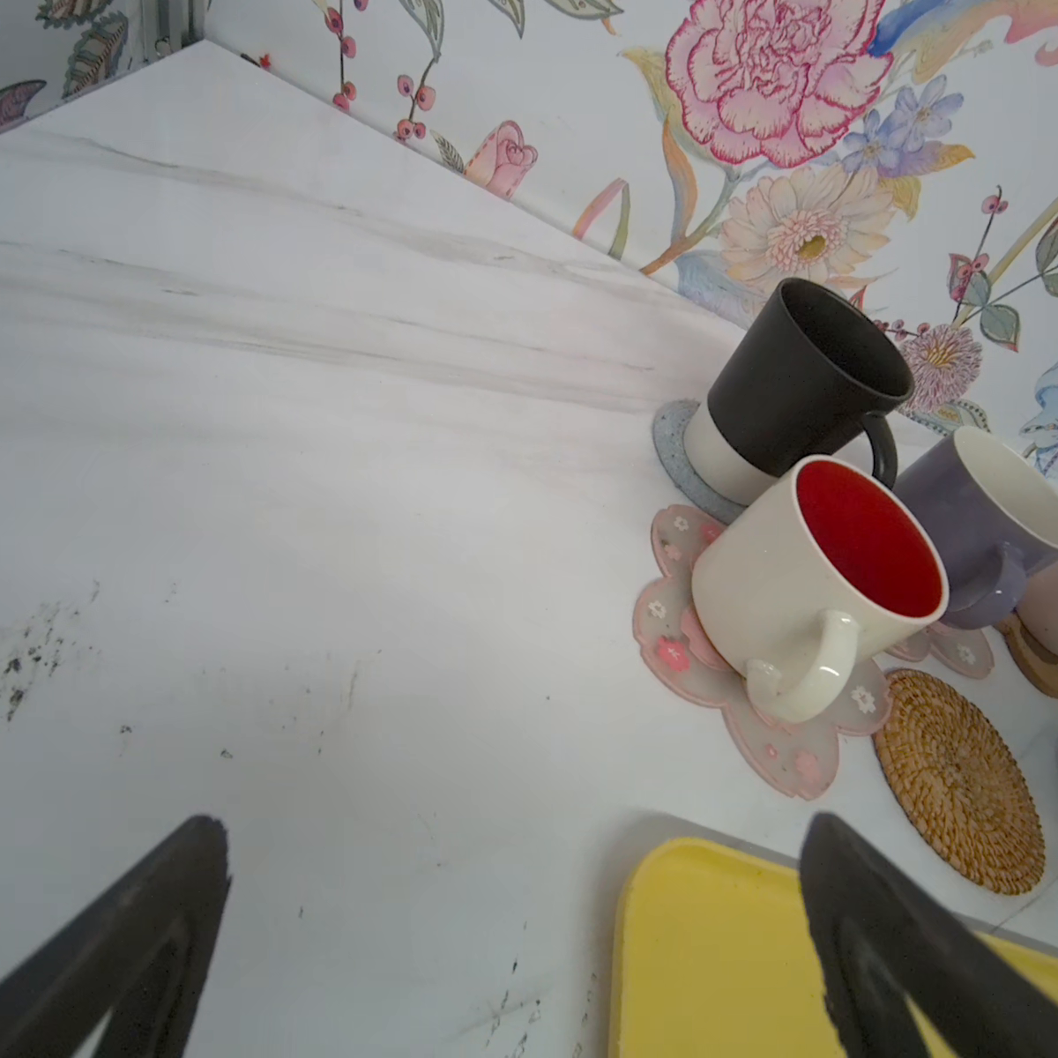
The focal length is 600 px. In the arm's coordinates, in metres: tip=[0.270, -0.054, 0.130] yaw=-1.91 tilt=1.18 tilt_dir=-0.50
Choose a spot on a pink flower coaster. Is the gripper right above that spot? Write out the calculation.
Pink flower coaster: pixel (790, 755)
Where the gripper would land: (362, 945)
Gap right in the picture ~ 0.194 m
Gap up in the picture ~ 0.075 m
Picture right, in the arm's axes = (cos(yaw), sin(yaw)) = (cos(-1.91), sin(-1.91)) = (-0.333, -0.943)
Picture up, in the arm's axes = (-sin(yaw), cos(yaw)) = (0.943, -0.333)
Move = gap right * picture right + gap up * picture up = 0.194 * (-0.333, -0.943) + 0.075 * (0.943, -0.333) = (0.006, -0.208) m
Target = tip + move = (0.270, -0.054) + (0.006, -0.208) = (0.276, -0.262) m
Distance to move = sqrt(0.006**2 + (-0.208)**2) = 0.208 m
Lined up (within 0.02 m)? 0.208 >= 0.02, so no
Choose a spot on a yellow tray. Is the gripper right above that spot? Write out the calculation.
Yellow tray: pixel (719, 975)
Where the gripper would land: (362, 945)
Gap right in the picture ~ 0.129 m
Gap up in the picture ~ -0.006 m
Picture right, in the arm's axes = (cos(yaw), sin(yaw)) = (cos(-1.91), sin(-1.91)) = (-0.333, -0.943)
Picture up, in the arm's axes = (-sin(yaw), cos(yaw)) = (0.943, -0.333)
Move = gap right * picture right + gap up * picture up = 0.129 * (-0.333, -0.943) + (-0.006) * (0.943, -0.333) = (-0.049, -0.120) m
Target = tip + move = (0.270, -0.054) + (-0.049, -0.120) = (0.221, -0.174) m
Distance to move = sqrt((-0.049)**2 + (-0.120)**2) = 0.130 m
Lined up (within 0.02 m)? 0.130 >= 0.02, so no
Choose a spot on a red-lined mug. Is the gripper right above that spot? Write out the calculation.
Red-lined mug: pixel (819, 582)
Where the gripper would land: (362, 945)
Gap right in the picture ~ 0.159 m
Gap up in the picture ~ 0.113 m
Picture right, in the arm's axes = (cos(yaw), sin(yaw)) = (cos(-1.91), sin(-1.91)) = (-0.333, -0.943)
Picture up, in the arm's axes = (-sin(yaw), cos(yaw)) = (0.943, -0.333)
Move = gap right * picture right + gap up * picture up = 0.159 * (-0.333, -0.943) + 0.113 * (0.943, -0.333) = (0.054, -0.188) m
Target = tip + move = (0.270, -0.054) + (0.054, -0.188) = (0.324, -0.242) m
Distance to move = sqrt(0.054**2 + (-0.188)**2) = 0.196 m
Lined up (within 0.02 m)? 0.196 >= 0.02, so no
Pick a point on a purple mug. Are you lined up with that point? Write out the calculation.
Purple mug: pixel (1002, 526)
Where the gripper would land: (362, 945)
Gap right in the picture ~ 0.308 m
Gap up in the picture ~ 0.176 m
Picture right, in the arm's axes = (cos(yaw), sin(yaw)) = (cos(-1.91), sin(-1.91)) = (-0.333, -0.943)
Picture up, in the arm's axes = (-sin(yaw), cos(yaw)) = (0.943, -0.333)
Move = gap right * picture right + gap up * picture up = 0.308 * (-0.333, -0.943) + 0.176 * (0.943, -0.333) = (0.063, -0.349) m
Target = tip + move = (0.270, -0.054) + (0.063, -0.349) = (0.333, -0.403) m
Distance to move = sqrt(0.063**2 + (-0.349)**2) = 0.355 m
Lined up (within 0.02 m)? 0.355 >= 0.02, so no
